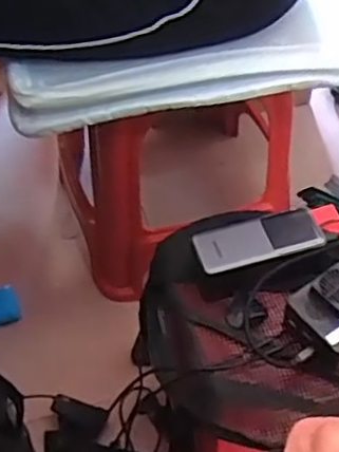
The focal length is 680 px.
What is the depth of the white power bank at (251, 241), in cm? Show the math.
Endpoints: (197, 256), (317, 224)
True size ≈ 12.5 cm
Size in pixels = √((317 - 197)² + (256 - 224)²) = 124 px
Depth = focal length × true size / size in pixels = 680 × 12.5 / 124 = 68.5 cm
